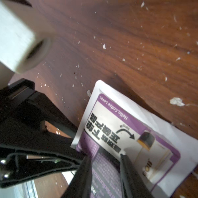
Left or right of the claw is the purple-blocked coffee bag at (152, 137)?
right

